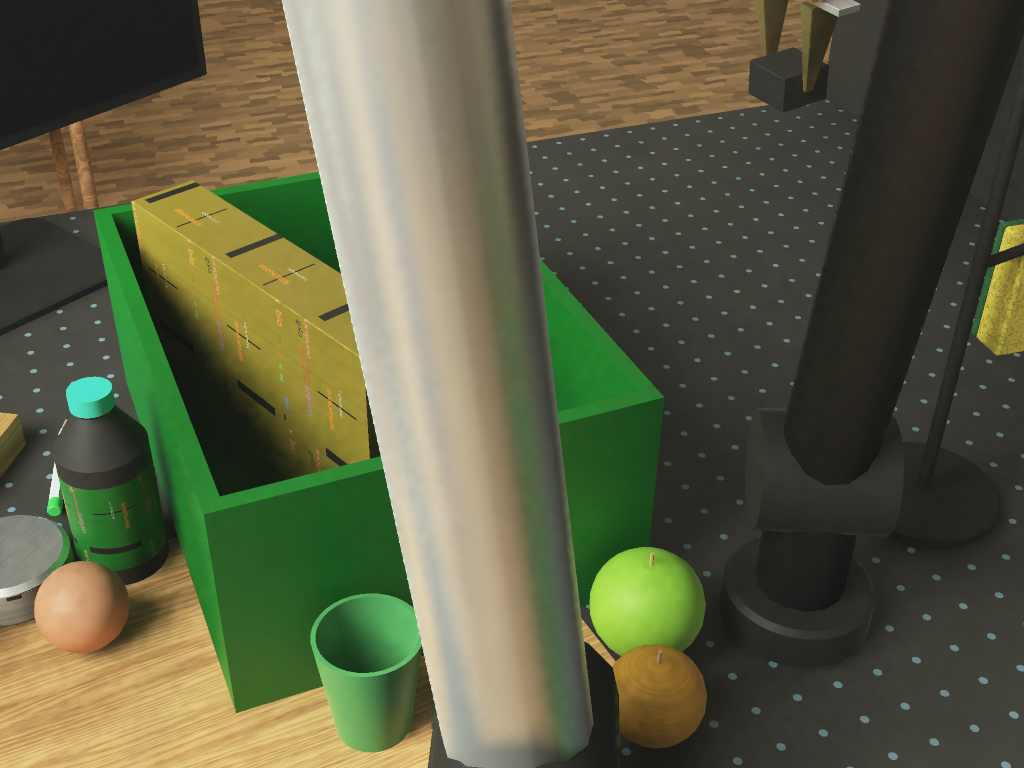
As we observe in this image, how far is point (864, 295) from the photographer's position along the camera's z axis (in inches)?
26.95

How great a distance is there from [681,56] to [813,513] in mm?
3356

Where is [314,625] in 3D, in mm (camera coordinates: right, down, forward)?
(-121, 148, 791)

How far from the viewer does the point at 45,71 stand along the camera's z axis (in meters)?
1.22

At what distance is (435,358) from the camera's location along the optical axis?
19.38 inches

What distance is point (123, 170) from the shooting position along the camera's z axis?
327.7 cm

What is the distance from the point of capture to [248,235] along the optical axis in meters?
0.95

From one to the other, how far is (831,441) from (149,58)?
33.50 inches

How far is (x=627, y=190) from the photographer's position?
4.778 feet

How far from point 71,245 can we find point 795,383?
0.83 m

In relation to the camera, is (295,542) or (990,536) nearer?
(295,542)

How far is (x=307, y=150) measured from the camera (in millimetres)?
3388

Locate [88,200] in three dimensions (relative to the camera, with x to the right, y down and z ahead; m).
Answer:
(-0.844, -0.366, 2.578)

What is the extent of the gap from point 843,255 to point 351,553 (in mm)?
346

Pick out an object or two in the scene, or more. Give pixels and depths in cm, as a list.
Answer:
- cup [368,648]: 83.1 cm
- ball [81,607]: 84.2 cm

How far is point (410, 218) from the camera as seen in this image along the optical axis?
45.8 centimetres

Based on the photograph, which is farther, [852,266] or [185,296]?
[185,296]

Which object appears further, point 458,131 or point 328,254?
point 328,254
